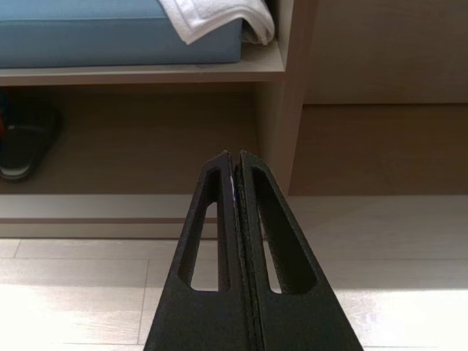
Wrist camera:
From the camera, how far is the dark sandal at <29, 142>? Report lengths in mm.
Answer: 1033 mm
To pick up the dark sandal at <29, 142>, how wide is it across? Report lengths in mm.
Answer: 109 mm
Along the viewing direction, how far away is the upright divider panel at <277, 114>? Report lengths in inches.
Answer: 29.5 in
